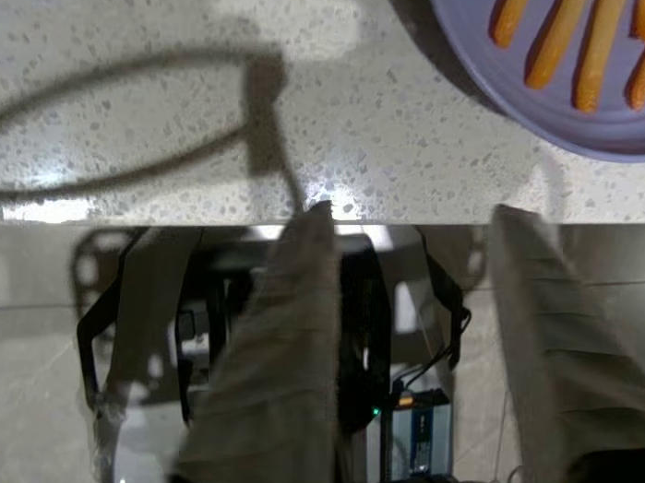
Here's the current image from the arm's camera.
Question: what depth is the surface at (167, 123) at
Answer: 230 mm

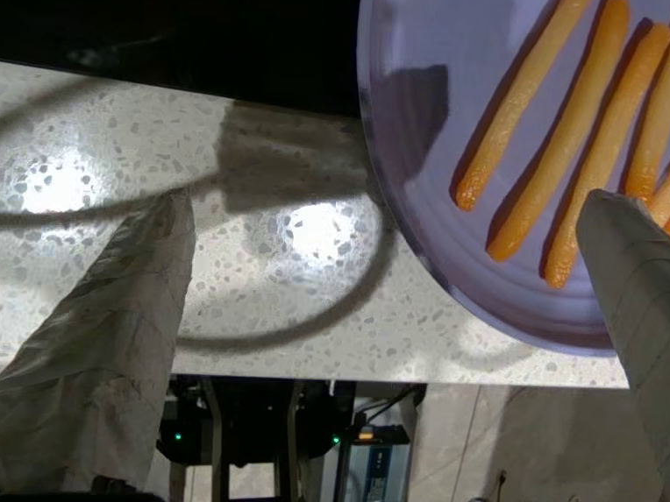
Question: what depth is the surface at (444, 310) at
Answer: 220 mm

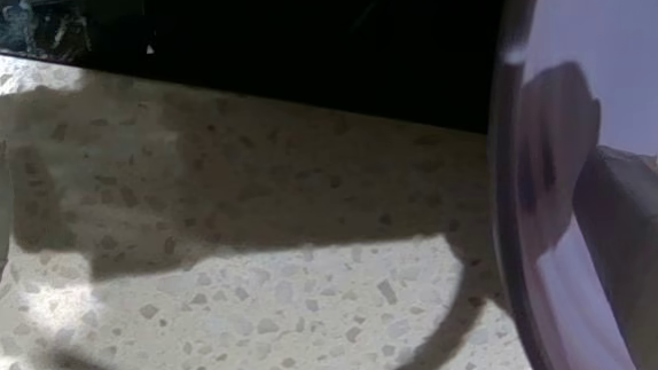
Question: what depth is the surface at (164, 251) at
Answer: 142 mm

